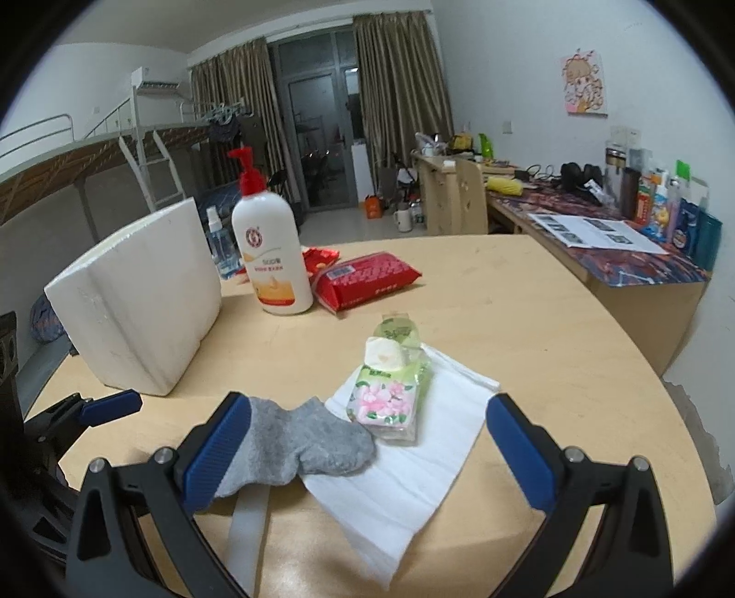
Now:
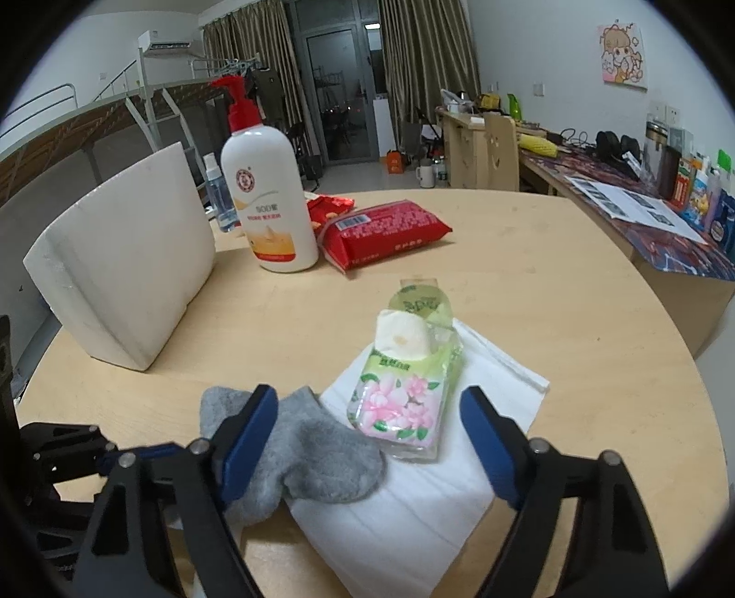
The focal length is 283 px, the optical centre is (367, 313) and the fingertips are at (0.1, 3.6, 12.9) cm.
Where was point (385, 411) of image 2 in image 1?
[375, 405]
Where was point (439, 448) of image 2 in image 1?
[417, 435]
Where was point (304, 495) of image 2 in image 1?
[315, 467]
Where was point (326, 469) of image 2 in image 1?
[332, 447]
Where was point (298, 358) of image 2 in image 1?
[303, 379]
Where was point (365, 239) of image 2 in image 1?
[351, 286]
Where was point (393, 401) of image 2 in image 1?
[380, 398]
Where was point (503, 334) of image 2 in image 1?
[463, 352]
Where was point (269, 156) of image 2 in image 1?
[275, 219]
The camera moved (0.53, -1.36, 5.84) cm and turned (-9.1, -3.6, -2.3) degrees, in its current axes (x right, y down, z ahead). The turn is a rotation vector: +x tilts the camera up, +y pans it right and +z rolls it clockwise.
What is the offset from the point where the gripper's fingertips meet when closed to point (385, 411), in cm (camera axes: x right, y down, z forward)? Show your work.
Match in image 1: (375, 405)
Lens distortion: small
Corrected for the turn = (375, 405) rotated by (9.1, 3.6, 2.3) degrees = (390, 358)
Shift in y = 358 - 411 = -53 px
Pixels from centre = 358 - 313 = 45 px
Depth = (focal length × move down - pixels from centre × move ahead) / shift = (283 × (-1.36) - 45 × 5.84) / (-53) = (-384.88 - 262.8) / (-53) = -647.68 / (-53) = 12.2 cm
Right of the camera ≈ 0.8 cm
Down from the camera ≈ 4.4 cm
Offset = (right, down, depth) - fingertips = (0.8, 4.4, 12.2) - (0.1, 3.6, 12.9) = (0.7, 0.8, -0.7) cm
Would closing now pinch that exact spot? yes
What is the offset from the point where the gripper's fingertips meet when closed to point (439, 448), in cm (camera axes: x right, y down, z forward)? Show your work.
Match in image 1: (417, 435)
Lens distortion: significant, but it mostly cancels in the depth
Corrected for the turn = (417, 435) rotated by (9.1, 3.6, 2.3) degrees = (429, 388)
Shift in y = 388 - 448 = -60 px
Pixels from centre = 388 - 313 = 75 px
Depth = (focal length × move down - pixels from centre × move ahead) / shift = (283 × (-1.36) - 75 × 5.84) / (-60) = (-384.88 - 438) / (-60) = -822.88 / (-60) = 13.7 cm
Right of the camera ≈ 3.9 cm
Down from the camera ≈ 7.3 cm
Offset = (right, down, depth) - fingertips = (3.9, 7.3, 13.7) - (0.1, 3.6, 12.9) = (3.8, 3.7, 0.8) cm
Would closing now pinch that exact spot? no
